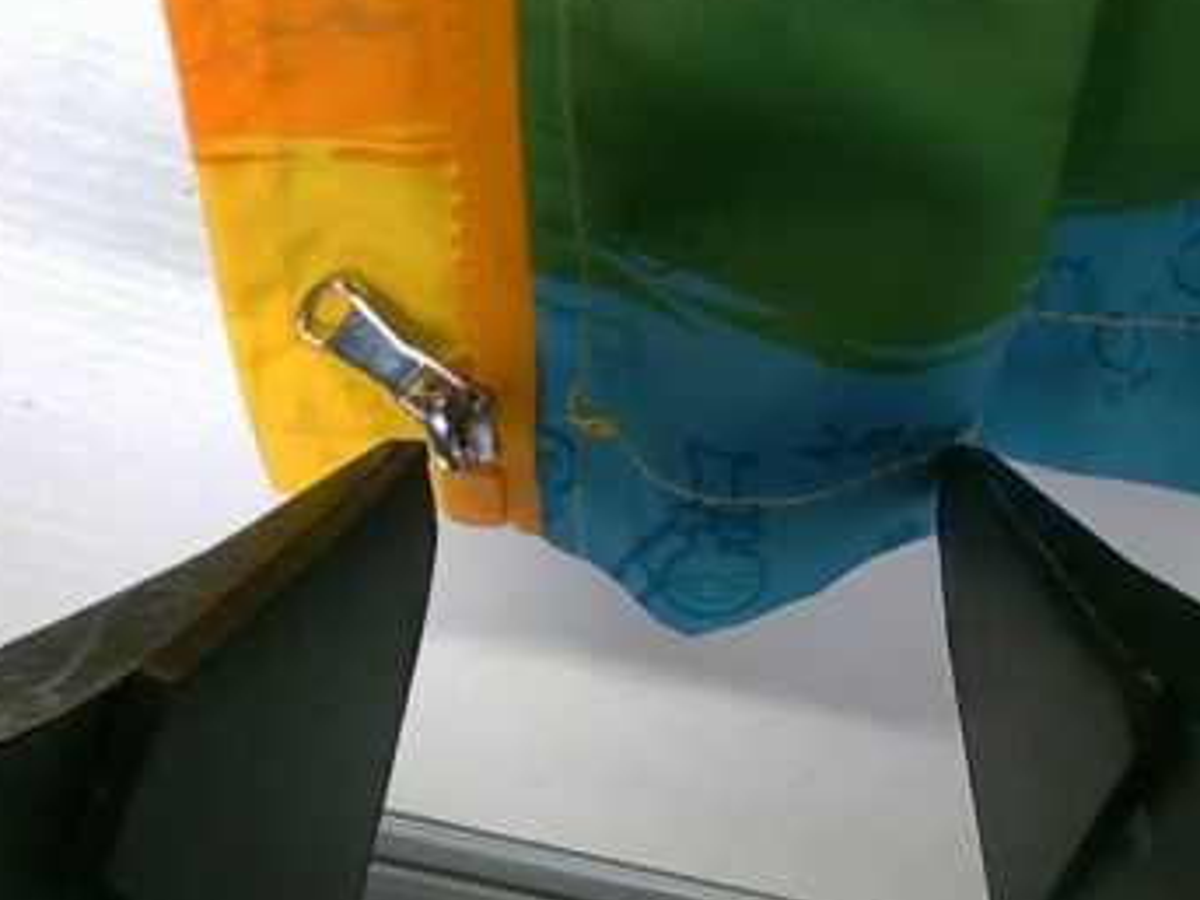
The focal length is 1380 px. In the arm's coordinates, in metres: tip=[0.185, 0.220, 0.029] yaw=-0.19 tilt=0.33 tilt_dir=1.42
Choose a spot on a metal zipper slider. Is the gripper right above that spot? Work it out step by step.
Metal zipper slider: pixel (397, 369)
Spot straight below the gripper: (680, 471)
Gap right in the picture ≈ -0.034 m
Gap up in the picture ≈ 0.005 m
Picture right, in the arm's axes = (cos(yaw), sin(yaw)) = (cos(-0.19), sin(-0.19)) = (0.982, -0.189)
Picture up, in the arm's axes = (-sin(yaw), cos(yaw)) = (0.189, 0.982)
Move = gap right × picture right + gap up × picture up = -0.034 × (0.982, -0.189) + 0.005 × (0.189, 0.982) = (-0.032, 0.011) m
Goal = tip + move = (0.185, 0.220) + (-0.032, 0.011) = (0.153, 0.231) m
Length of the move = √((-0.032)² + 0.011²) = 0.034 m
Lined up (within 0.02 m)? 0.034 ≥ 0.02, so no
